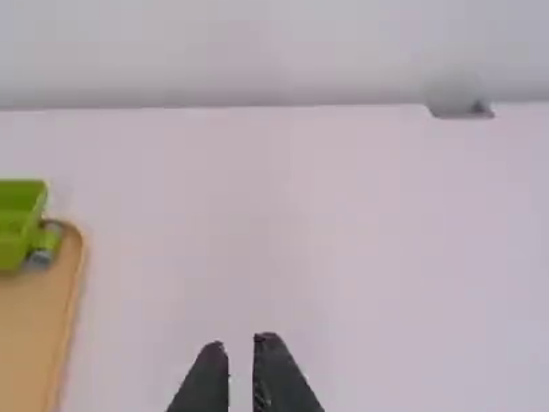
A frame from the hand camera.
1. What is the distance between the camera and the surface at (234, 290)? I need it in centimeters. Just the number.
37
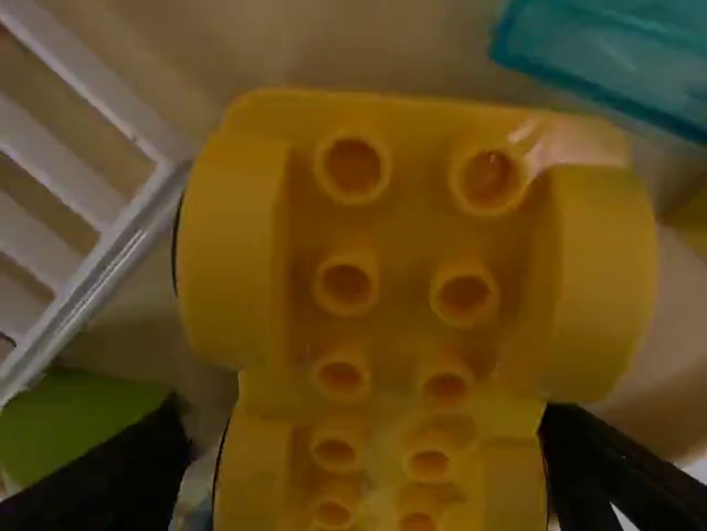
2. What is the distance between the camera and the surface at (34, 469)? I need it in centimeters. Just the number.
8
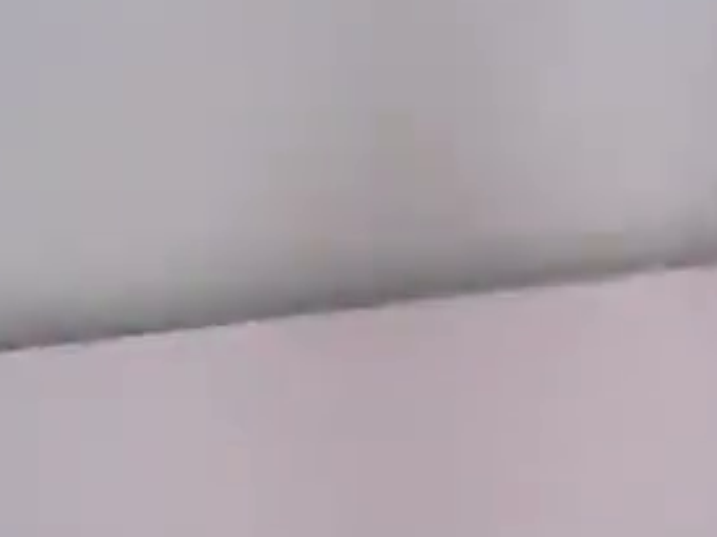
3. What is the distance between the camera and the surface at (222, 499)? I need it in centimeters. Just the number.
44
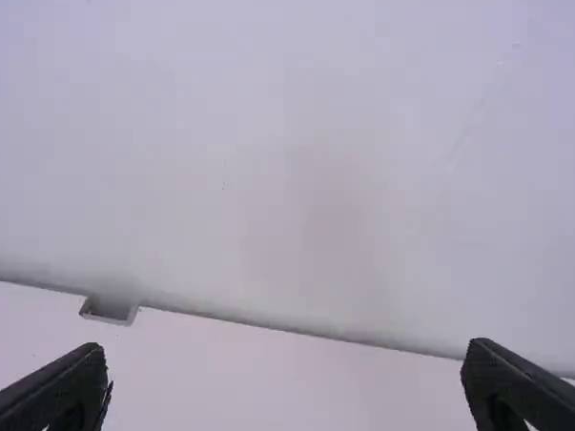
4. What is the distance between the camera and the surface at (342, 398)? I need it in centimeters. Just the number.
45
